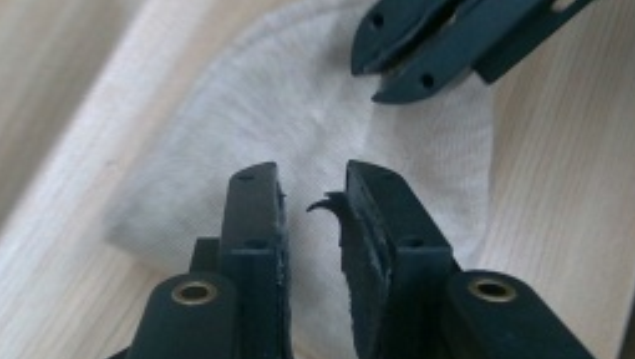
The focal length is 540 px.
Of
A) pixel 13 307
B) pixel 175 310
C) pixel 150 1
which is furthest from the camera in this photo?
pixel 150 1

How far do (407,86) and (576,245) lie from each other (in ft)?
0.32

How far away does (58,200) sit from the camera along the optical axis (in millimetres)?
144

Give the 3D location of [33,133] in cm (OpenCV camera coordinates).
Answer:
(-8.0, -1.3, 14.8)

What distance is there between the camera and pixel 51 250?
0.458 ft

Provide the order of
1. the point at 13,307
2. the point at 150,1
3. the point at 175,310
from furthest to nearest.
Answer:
the point at 150,1 → the point at 13,307 → the point at 175,310

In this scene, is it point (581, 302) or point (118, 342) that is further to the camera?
point (581, 302)

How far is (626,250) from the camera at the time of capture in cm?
17.8

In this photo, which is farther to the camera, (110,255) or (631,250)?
(631,250)

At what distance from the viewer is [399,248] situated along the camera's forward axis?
0.08 m

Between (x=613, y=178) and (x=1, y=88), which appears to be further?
(x=613, y=178)

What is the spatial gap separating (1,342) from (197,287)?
9.1 centimetres

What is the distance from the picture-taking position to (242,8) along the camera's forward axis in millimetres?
174

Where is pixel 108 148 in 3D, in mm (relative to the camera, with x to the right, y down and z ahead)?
(-60, -9, 151)

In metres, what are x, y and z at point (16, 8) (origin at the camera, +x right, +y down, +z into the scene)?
(-0.090, -0.051, 0.157)

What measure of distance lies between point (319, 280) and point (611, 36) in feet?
0.48

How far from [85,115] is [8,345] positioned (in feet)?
0.22

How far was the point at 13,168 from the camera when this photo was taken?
0.14 m

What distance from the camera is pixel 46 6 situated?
0.16 meters

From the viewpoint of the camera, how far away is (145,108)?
0.16 meters

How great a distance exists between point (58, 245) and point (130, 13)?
0.242 ft

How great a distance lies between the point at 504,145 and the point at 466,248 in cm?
4.0

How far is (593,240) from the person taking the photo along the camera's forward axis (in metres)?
0.18
